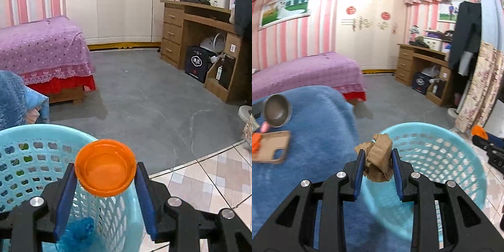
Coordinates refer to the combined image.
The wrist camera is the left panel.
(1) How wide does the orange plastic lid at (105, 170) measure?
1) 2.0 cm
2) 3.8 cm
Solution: 2
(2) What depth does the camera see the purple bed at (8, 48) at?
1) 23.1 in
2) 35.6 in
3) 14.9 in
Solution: 2
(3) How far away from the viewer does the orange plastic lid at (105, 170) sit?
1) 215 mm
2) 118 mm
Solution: 2
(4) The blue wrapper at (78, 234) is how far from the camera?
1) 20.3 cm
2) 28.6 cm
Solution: 2
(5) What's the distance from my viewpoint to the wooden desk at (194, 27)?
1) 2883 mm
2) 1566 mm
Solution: 2
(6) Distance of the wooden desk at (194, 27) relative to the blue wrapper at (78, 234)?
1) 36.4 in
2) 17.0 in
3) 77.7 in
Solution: 3
